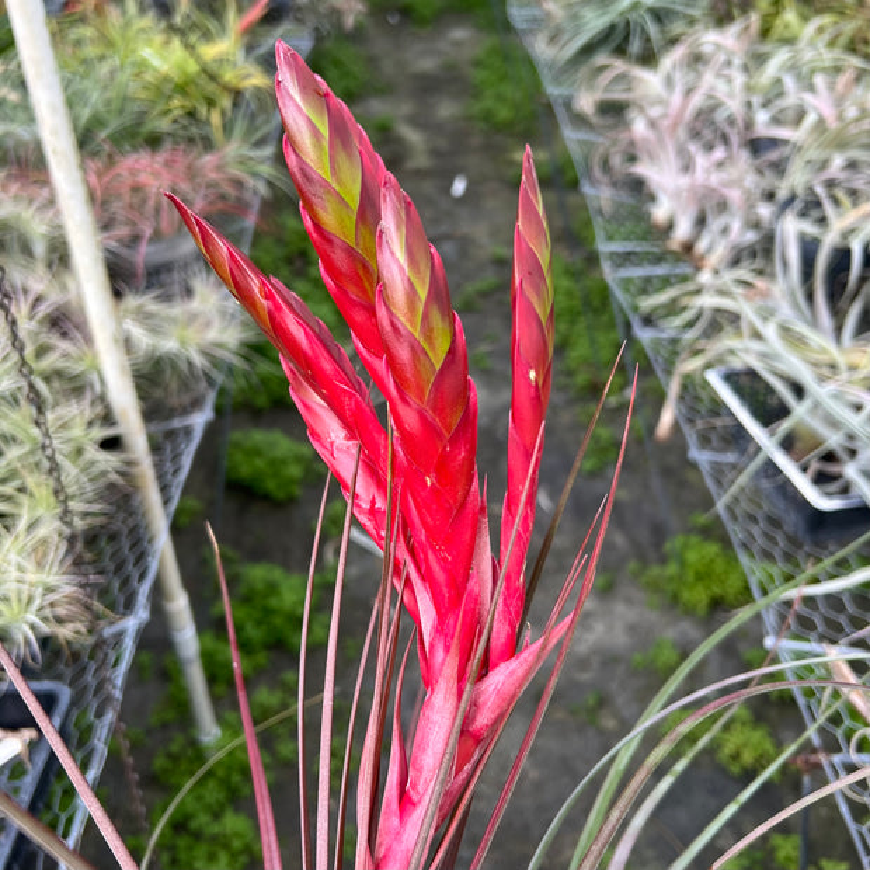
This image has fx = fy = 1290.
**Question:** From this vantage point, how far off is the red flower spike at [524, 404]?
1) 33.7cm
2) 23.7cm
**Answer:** 1

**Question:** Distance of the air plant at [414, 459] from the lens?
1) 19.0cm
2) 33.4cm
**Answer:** 2

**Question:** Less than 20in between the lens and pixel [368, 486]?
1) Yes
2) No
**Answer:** 1

